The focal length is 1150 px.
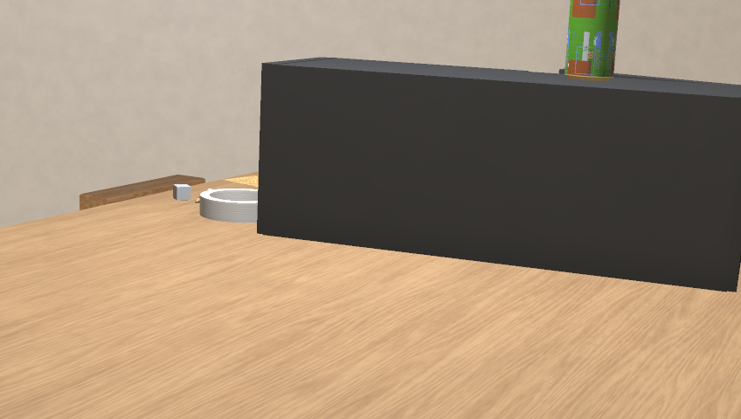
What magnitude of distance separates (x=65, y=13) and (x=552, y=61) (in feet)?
6.008

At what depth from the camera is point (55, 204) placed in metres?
4.217

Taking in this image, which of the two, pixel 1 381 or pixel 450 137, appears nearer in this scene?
pixel 1 381

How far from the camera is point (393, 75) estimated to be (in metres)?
1.217

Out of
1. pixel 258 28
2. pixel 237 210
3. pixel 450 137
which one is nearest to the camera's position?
pixel 450 137

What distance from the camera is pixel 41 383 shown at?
79.1 cm

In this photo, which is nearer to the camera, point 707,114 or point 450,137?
point 707,114

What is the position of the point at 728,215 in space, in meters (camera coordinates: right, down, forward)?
(0.351, 0.006, 1.126)

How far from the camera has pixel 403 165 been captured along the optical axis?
123.0cm

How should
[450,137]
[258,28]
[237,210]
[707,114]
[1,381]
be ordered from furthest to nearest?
[258,28] → [237,210] → [450,137] → [707,114] → [1,381]

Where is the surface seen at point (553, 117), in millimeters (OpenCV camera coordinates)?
(186, -94, 1168)

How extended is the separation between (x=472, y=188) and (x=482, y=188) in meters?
0.011

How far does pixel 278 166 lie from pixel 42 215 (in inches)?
123.56

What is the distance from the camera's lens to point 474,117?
1.195 m

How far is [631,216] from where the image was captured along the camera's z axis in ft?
3.799

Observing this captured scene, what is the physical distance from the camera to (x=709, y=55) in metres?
4.548

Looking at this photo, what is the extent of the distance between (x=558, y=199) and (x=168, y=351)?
478 mm

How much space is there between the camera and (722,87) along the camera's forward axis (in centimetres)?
123.3

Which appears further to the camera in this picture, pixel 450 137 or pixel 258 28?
pixel 258 28

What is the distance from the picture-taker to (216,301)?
101.7 cm

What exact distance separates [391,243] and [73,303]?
0.383 m

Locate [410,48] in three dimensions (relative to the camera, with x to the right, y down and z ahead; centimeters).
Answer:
(15.0, -60.9, 433.4)

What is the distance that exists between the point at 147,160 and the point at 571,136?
10.657 feet
